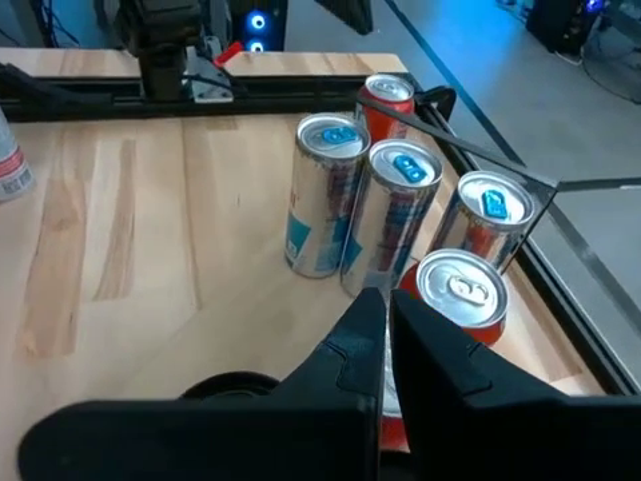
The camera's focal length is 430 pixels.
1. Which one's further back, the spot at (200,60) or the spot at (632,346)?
the spot at (632,346)
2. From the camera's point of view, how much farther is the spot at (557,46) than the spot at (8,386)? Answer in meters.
roughly 2.73 m
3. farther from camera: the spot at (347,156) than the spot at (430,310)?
yes
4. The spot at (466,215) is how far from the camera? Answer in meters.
roughly 0.27 m
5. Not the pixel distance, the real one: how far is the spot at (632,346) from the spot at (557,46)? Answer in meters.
roughly 2.53 m
